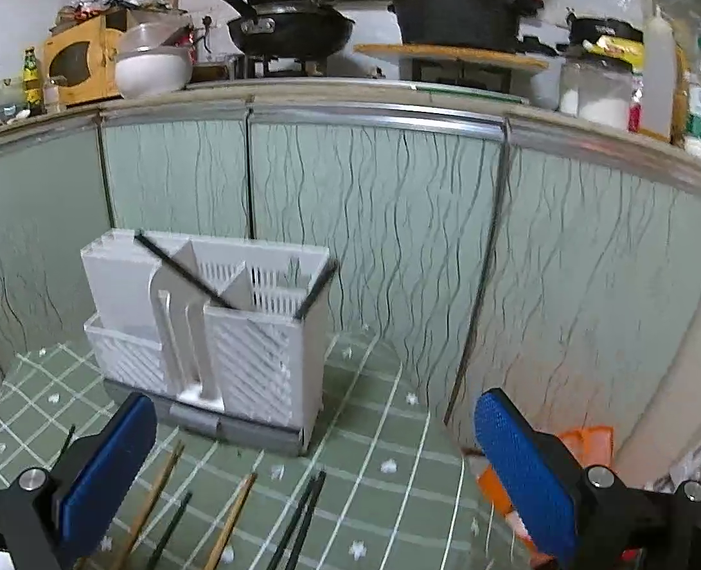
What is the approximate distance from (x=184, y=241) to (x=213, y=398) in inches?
6.07

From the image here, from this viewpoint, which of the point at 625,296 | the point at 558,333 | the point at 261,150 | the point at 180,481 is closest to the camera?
the point at 180,481

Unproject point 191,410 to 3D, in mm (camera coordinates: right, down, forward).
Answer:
(-152, 123, 349)

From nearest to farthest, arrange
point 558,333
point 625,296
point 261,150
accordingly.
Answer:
1. point 625,296
2. point 558,333
3. point 261,150

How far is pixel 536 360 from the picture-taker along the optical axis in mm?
658

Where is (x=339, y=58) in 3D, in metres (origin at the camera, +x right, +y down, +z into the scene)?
(-0.020, -0.694, 1.075)

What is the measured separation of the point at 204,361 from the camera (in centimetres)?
32.8

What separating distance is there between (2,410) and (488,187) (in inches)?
29.72

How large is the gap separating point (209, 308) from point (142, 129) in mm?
674

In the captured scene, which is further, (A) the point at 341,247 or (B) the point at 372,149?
(A) the point at 341,247

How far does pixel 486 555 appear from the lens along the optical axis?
0.880 feet

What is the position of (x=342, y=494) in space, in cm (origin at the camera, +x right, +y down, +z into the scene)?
(-0.4, 19.1, 32.6)

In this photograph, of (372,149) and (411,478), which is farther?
(372,149)

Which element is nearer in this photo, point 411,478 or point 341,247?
point 411,478

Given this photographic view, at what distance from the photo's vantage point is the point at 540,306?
0.616 m

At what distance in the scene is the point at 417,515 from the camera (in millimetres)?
306

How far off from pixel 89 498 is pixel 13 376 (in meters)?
0.522

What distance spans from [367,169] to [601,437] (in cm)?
64.7

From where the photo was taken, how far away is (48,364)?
41.1cm

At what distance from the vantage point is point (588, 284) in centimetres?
56.9

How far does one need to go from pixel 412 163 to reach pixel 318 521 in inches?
20.38

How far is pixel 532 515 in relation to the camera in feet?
0.244

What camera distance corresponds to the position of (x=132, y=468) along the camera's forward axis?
0.083m
